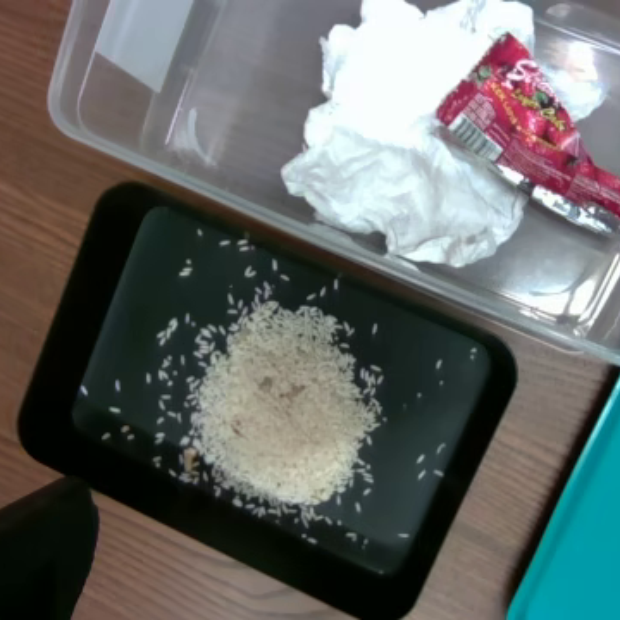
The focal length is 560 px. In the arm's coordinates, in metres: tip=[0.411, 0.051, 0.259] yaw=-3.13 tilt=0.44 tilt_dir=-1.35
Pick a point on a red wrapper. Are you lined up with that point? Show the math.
Red wrapper: pixel (503, 114)
Going straight down, the gripper lands at: (404, 356)
Error right in the image: about 0.056 m
Error up in the image: about 0.139 m
Image right, in the arm's axes = (cos(yaw), sin(yaw)) = (cos(-3.13), sin(-3.13)) = (-1.000, -0.012)
Image up, in the arm's axes = (-sin(yaw), cos(yaw)) = (0.012, -1.000)
Move = error right * image right + error up * image up = 0.056 * (-1.000, -0.012) + 0.139 * (0.012, -1.000) = (-0.054, -0.140) m
Target = tip + move = (0.411, 0.051) + (-0.054, -0.140) = (0.357, -0.089) m
Distance to move = sqrt((-0.054)^2 + (-0.140)^2) = 0.150 m
Lined up (within 0.02 m)? 0.150 >= 0.02, so no
